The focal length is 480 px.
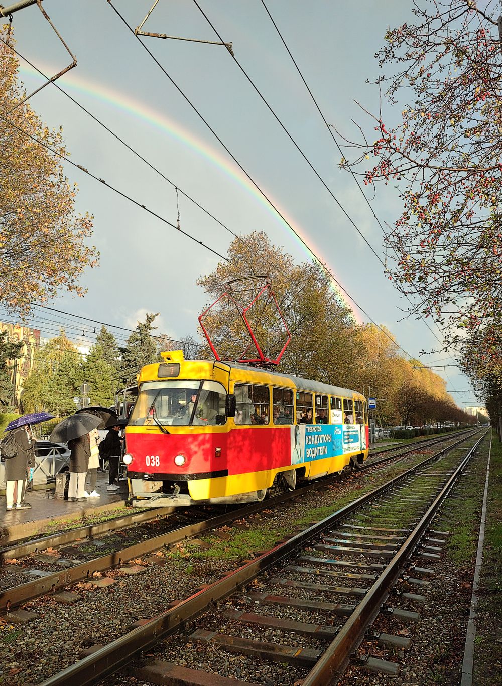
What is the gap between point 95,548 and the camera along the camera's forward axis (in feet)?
26.0

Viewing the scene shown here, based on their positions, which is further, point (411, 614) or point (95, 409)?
point (95, 409)

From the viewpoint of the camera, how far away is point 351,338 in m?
34.9

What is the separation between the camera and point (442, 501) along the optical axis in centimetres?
1271

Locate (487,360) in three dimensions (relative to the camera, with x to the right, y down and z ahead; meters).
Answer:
(5.98, 0.43, 12.11)

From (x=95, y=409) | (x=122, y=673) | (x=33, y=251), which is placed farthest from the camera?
(x=33, y=251)

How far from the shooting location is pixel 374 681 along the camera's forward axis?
13.1 ft

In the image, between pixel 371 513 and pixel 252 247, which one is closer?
pixel 371 513

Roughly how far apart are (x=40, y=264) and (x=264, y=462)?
1220 cm

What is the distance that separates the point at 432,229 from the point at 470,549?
18.0ft

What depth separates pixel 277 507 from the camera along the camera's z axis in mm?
11609

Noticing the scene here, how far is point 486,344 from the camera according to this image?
8617 mm

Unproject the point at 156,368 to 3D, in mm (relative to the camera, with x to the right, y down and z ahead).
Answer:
(-2029, 538, 10281)

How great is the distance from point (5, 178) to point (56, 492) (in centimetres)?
1067

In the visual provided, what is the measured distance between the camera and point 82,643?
4.62 meters

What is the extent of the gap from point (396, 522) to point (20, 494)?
8158 millimetres

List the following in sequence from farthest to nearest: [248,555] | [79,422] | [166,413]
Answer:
[79,422], [166,413], [248,555]

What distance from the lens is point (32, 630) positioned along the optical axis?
498 centimetres

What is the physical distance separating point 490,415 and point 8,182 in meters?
76.6

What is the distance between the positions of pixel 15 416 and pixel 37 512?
31882 millimetres

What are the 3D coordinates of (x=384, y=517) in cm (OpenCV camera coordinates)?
(293, 383, 1052)

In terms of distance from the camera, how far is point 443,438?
56.2 meters

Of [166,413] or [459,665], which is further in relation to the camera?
[166,413]
